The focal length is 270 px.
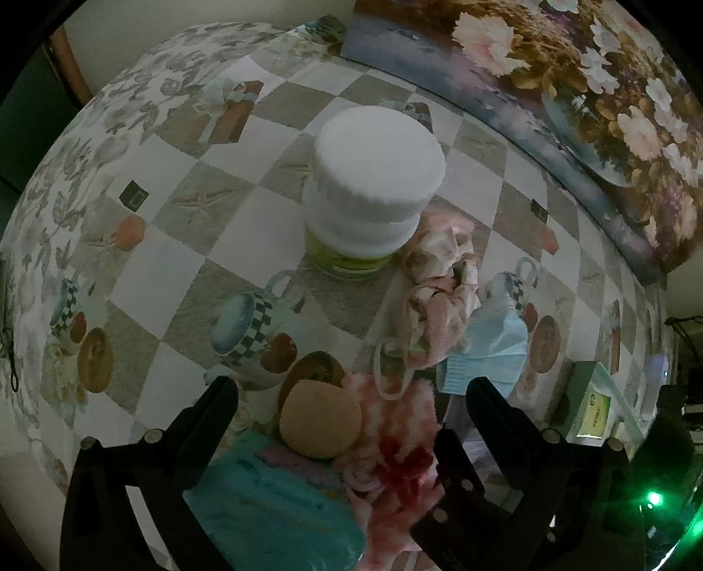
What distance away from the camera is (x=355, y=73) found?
0.742ft

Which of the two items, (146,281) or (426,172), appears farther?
(146,281)

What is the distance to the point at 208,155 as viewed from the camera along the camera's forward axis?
18.0 centimetres

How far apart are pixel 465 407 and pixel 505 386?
35 millimetres

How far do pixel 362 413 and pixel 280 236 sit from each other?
0.133m

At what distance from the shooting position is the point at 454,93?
0.223 m

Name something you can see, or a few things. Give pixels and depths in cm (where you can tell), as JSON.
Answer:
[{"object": "crumpled pink cloth", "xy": [439, 289], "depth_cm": 16.1}, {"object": "flower painting", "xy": [571, 110]}, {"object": "fluffy pink-and-red cloth", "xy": [395, 460], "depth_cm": 13.4}, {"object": "teal packet", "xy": [273, 504], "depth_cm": 7.7}, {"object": "light-blue face mask", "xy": [488, 346], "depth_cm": 16.1}, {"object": "bench", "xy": [175, 245], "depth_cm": 16.5}]

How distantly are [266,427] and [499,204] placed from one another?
0.875ft

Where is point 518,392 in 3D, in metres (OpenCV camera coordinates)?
(0.141, 0.076, 0.185)

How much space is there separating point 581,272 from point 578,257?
1.9cm

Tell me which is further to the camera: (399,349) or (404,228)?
(399,349)

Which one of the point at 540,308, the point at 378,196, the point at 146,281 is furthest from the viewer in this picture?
the point at 540,308

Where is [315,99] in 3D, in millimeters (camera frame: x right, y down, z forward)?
(-35, -199, 209)

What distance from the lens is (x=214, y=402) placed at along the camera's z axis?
0.086 metres

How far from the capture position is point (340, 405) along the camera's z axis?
0.515 feet

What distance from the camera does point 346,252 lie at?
4.91 inches

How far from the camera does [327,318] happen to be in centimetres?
17.7

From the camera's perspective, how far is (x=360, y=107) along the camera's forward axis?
89mm
